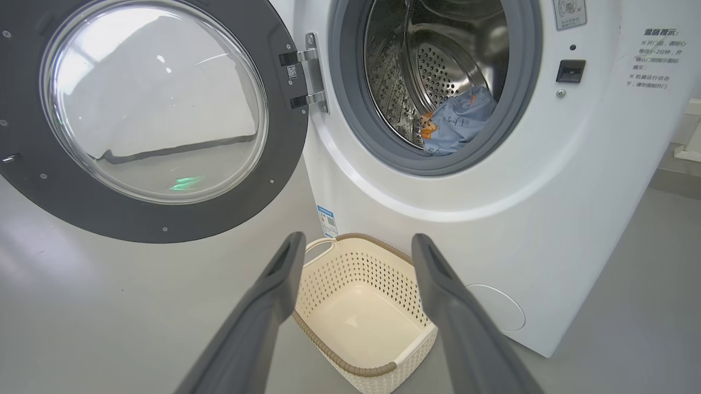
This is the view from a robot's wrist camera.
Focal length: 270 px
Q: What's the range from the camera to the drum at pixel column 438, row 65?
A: 0.646 m
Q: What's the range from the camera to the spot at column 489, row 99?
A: 0.428 m
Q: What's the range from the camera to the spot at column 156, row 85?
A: 0.353 m
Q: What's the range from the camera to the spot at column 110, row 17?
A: 0.305 m
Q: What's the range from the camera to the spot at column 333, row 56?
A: 0.461 m
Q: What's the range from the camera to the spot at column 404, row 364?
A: 0.354 m
